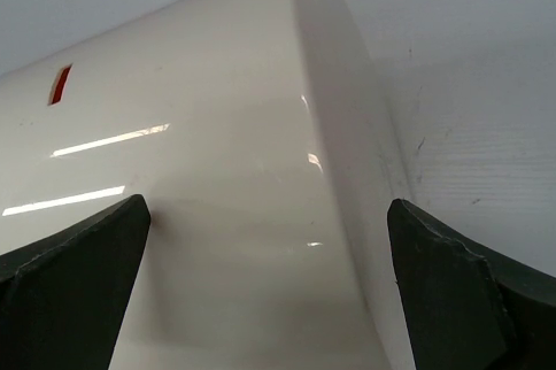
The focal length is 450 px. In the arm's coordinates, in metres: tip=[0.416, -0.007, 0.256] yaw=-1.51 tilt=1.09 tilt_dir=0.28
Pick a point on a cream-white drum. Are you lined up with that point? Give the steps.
Cream-white drum: pixel (207, 221)
Where the gripper would land, going straight down: (267, 207)
Gap right in the image: about -0.014 m
Gap up in the image: about -0.005 m
Image right, in the arm's axes = (cos(yaw), sin(yaw)) = (cos(-1.51), sin(-1.51)) = (0.061, -0.998)
Image up, in the arm's axes = (-sin(yaw), cos(yaw)) = (0.998, 0.061)
Move = gap right * image right + gap up * image up = -0.014 * (0.061, -0.998) + (-0.005) * (0.998, 0.061) = (-0.006, 0.014) m
Goal = tip + move = (0.416, -0.007) + (-0.006, 0.014) = (0.410, 0.007) m
Distance to move = sqrt((-0.006)^2 + 0.014^2) = 0.015 m
Lined up (within 0.02 m)? 0.015 < 0.02, so yes
